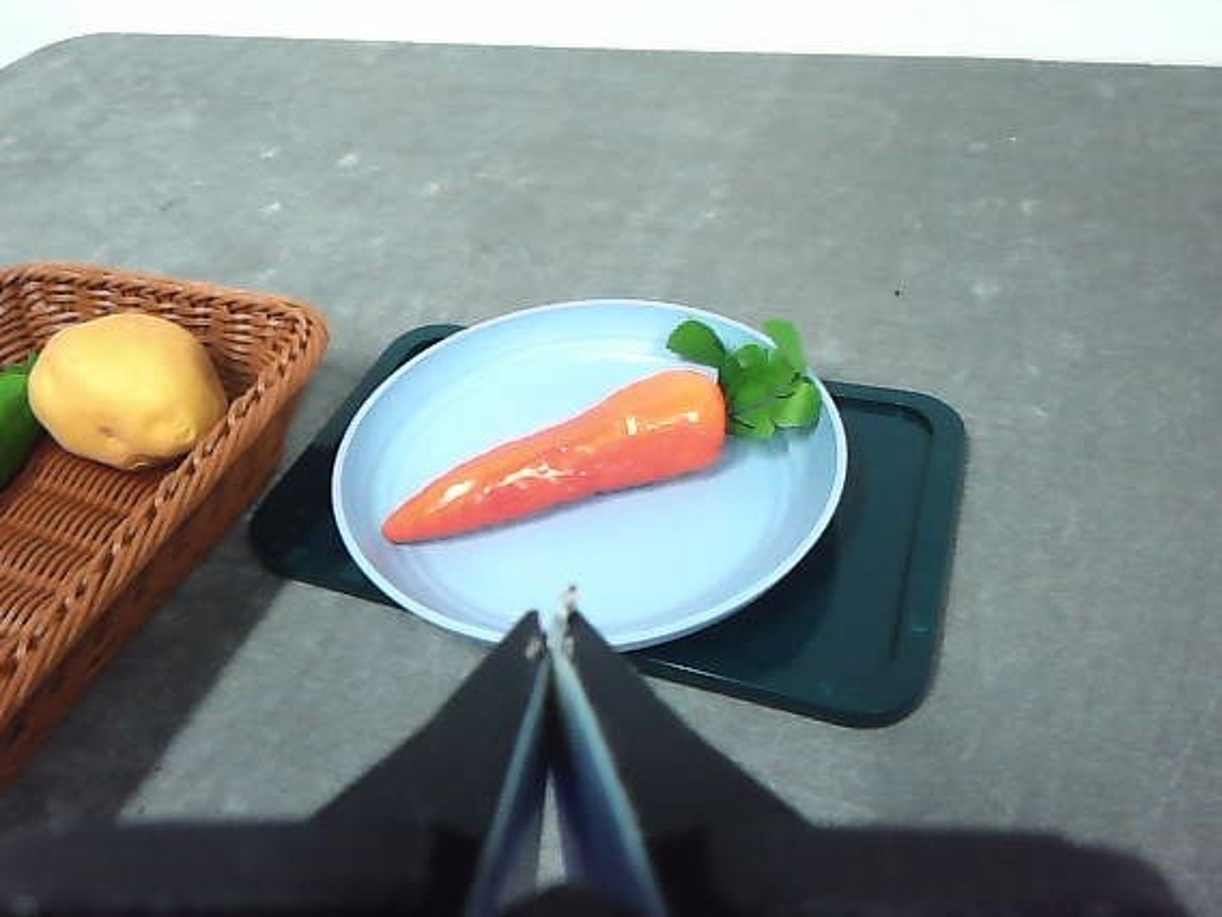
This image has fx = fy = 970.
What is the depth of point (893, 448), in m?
0.395
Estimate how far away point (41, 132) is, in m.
0.759
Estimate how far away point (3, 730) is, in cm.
30.4
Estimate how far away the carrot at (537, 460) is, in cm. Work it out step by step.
Physical size ≈ 12.6 cm
Opposite edges: (409, 498), (725, 407)
Size in pixels = √((725 - 409)² + (498 - 407)²) = 329 px
Depth = focal length · physical size / size in pixels = 970 · 12.6 / 329 = 37.1 cm
